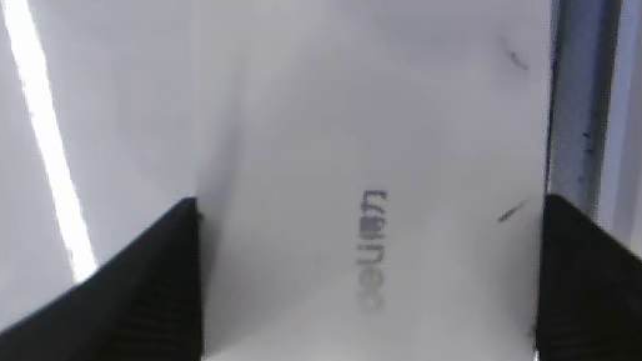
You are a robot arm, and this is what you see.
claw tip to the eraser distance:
32mm
